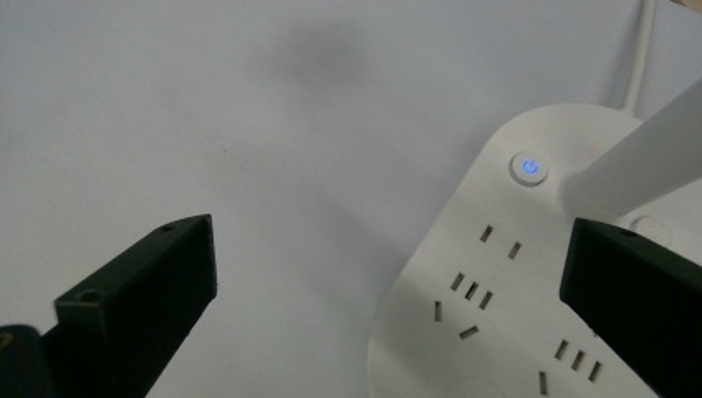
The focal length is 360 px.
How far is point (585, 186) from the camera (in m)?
0.14
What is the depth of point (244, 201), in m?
0.20
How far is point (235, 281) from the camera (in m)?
0.18
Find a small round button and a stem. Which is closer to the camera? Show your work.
Small round button: pixel (528, 166), depth ≈ 16.0 cm
Stem: pixel (646, 158), depth ≈ 11.2 cm
Depths: 11.2 < 16.0
Closer: stem
